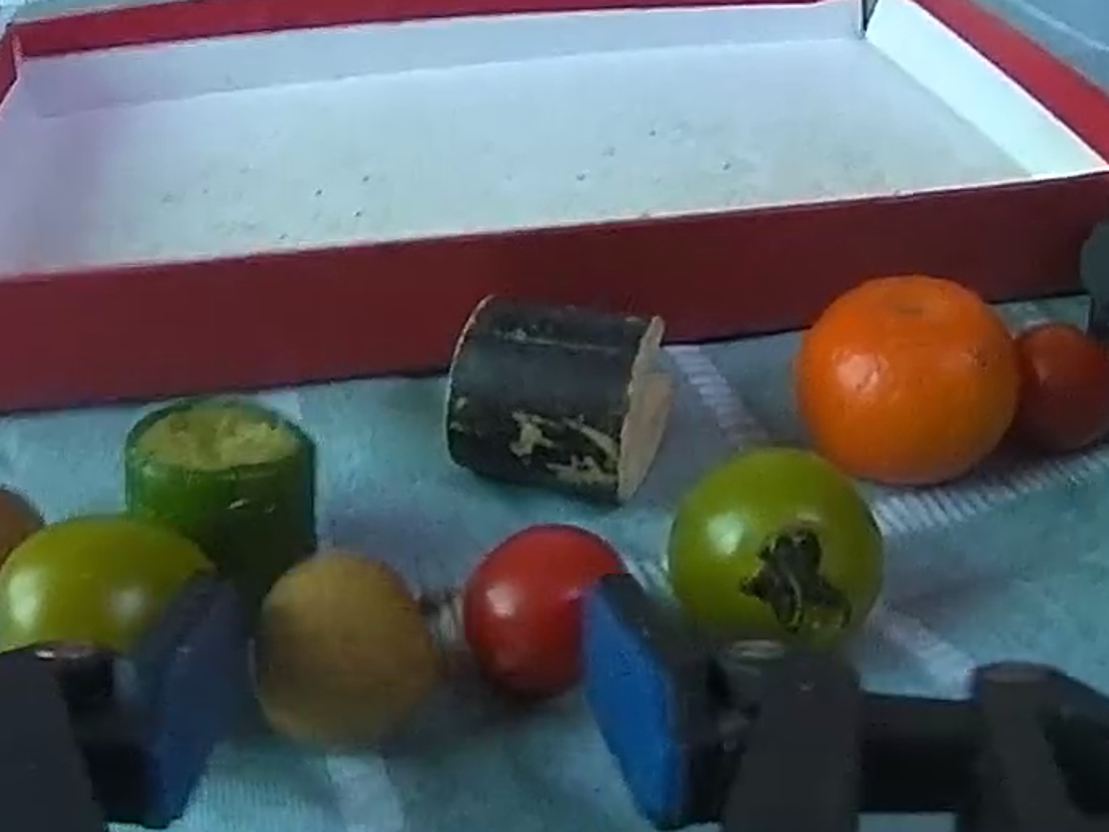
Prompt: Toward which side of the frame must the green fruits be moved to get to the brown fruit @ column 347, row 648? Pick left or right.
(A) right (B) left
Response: B

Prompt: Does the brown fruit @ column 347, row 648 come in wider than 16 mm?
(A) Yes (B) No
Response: A

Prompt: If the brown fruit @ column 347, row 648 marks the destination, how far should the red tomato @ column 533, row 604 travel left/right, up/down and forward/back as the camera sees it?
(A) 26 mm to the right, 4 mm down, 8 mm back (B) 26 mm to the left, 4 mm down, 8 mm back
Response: B

